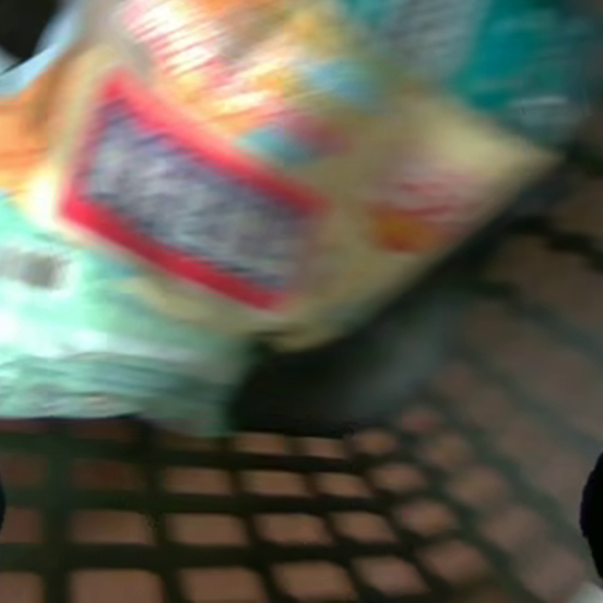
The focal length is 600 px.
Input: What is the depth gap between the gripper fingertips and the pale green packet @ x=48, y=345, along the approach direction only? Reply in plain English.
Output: The pale green packet @ x=48, y=345: 10.6 cm.
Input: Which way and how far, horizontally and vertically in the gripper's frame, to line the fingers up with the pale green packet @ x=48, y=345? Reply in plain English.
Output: To center the pale green packet @ x=48, y=345 on the tool axis, the gripper moves 8.3 cm to the left and 4.4 cm down.
